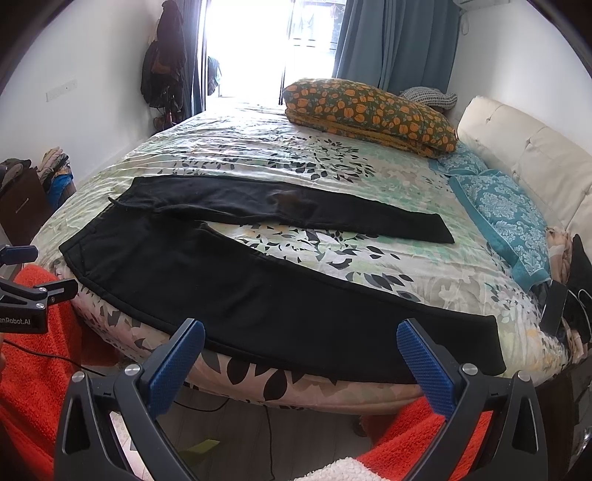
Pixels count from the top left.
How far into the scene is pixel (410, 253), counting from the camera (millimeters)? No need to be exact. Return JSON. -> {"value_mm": 463}
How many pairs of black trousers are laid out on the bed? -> There is one pair of black trousers on the bed.
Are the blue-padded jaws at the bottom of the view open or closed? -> Open
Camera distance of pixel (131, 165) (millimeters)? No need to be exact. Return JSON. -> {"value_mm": 626}
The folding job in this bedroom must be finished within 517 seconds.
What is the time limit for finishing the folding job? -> 517 seconds
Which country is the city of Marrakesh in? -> Marrakesh is in Morocco.
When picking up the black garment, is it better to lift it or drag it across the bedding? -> Lift
